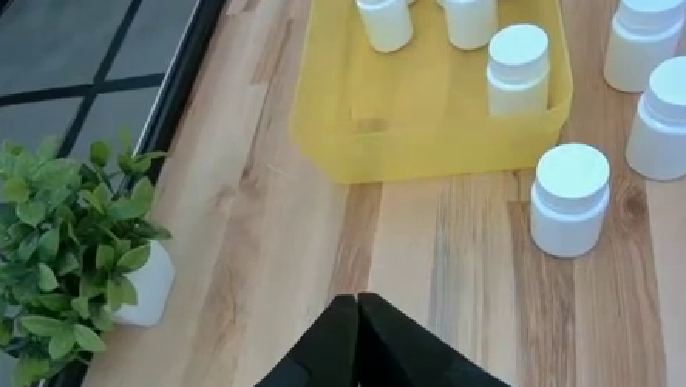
(1) Depth order question: does pixel column 436, row 92 come after pixel column 408, row 243 going away from the camera?
Solution: yes
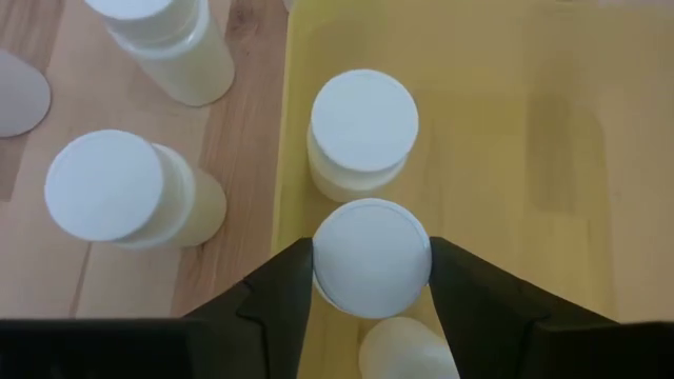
(2) Depth order question: does pixel column 71, row 270 come after pixel column 577, row 83 going away from the camera?
Solution: no
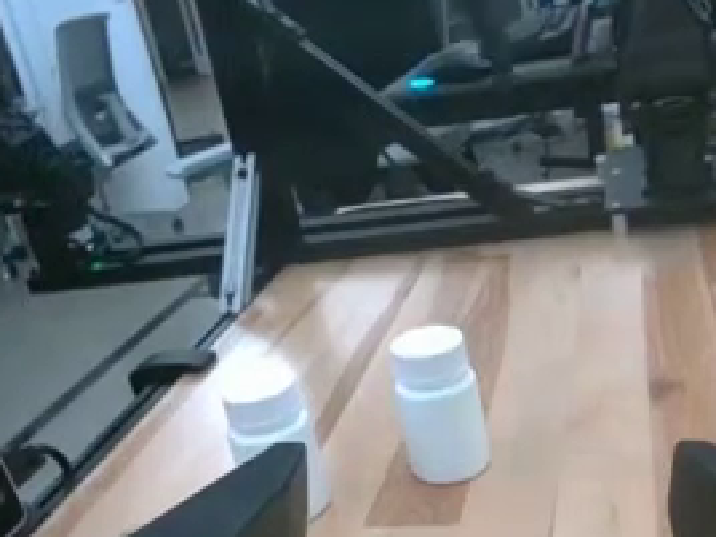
(3) Depth order question: does pixel column 300, row 329 come after pixel column 236, row 44 going away from the camera?
Solution: no
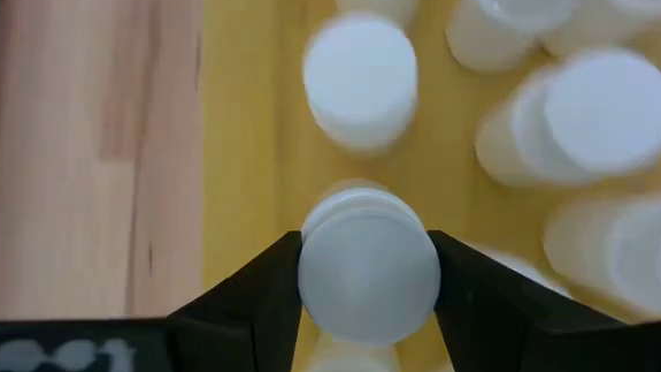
(4) Depth order question: does pixel column 589, row 57 come after pixel column 485, row 362 going away from the camera?
Solution: yes
